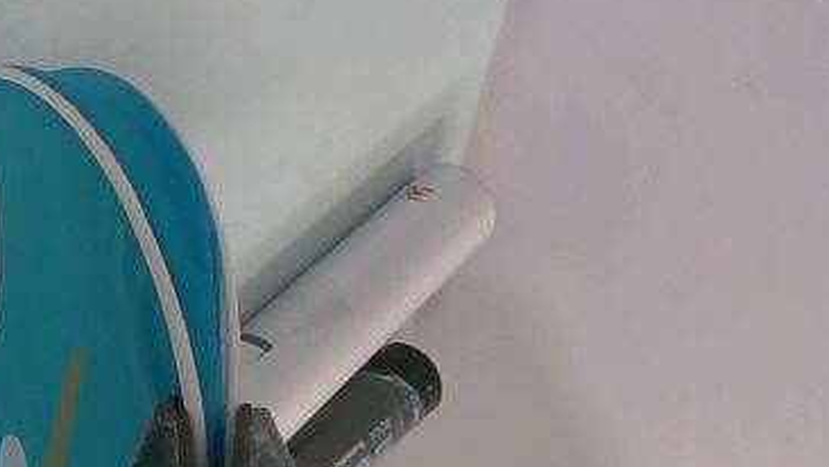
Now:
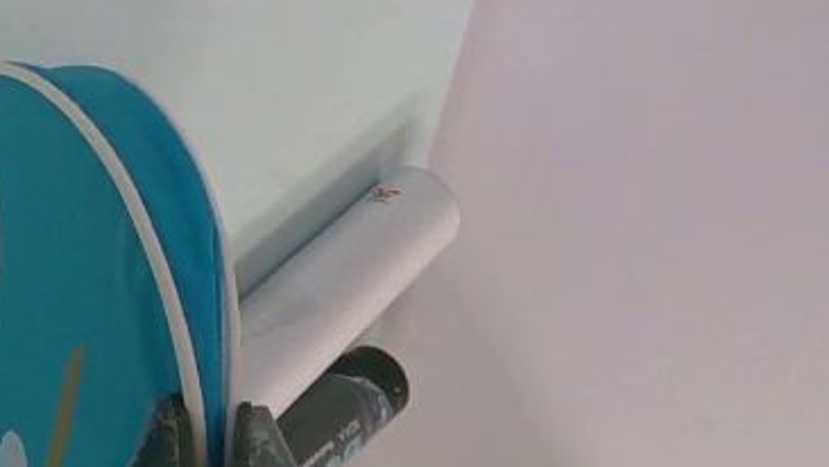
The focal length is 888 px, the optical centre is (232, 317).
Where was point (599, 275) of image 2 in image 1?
[638, 273]
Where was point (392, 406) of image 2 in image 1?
[425, 405]
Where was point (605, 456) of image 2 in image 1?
[644, 457]
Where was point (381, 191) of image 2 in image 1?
[415, 189]
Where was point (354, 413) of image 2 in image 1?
[386, 412]
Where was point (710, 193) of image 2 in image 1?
[755, 190]
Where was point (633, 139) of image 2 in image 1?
[675, 134]
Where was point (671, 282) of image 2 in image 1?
[714, 281]
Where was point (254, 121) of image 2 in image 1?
[286, 121]
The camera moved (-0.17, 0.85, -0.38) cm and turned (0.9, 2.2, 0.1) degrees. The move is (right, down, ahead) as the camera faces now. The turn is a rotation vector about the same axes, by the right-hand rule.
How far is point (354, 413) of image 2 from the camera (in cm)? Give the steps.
Same point in image 1: (386, 412)
Lens distortion: small
Without the rotation = (386, 412) rotated by (-0.9, -2.2, -0.1) degrees = (352, 425)
Shift in y = 425 - 413 = 12 px
Pixels from centre = 425 - 317 = 108 px
Depth = (focal length × move down - pixels from centre × move ahead) / shift = (888 × 0.85 - 108 × (-0.38)) / 12 = (754.8 - (-41.04)) / 12 = 795.84 / 12 = 66.3 cm
